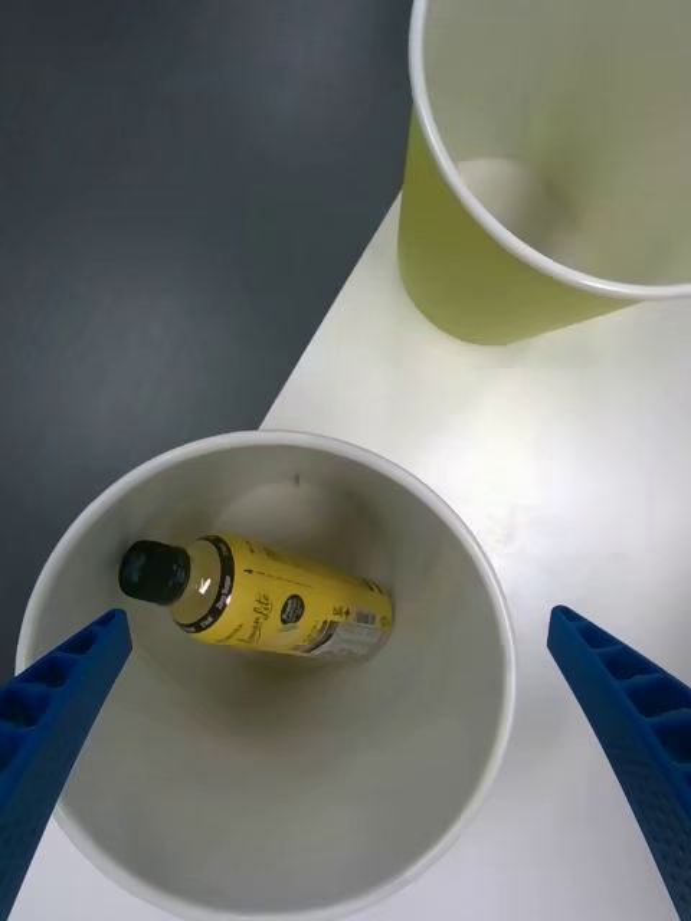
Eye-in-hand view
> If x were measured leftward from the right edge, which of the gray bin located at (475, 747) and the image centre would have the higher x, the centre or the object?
the centre
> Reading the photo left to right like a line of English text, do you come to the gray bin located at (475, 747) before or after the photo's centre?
after
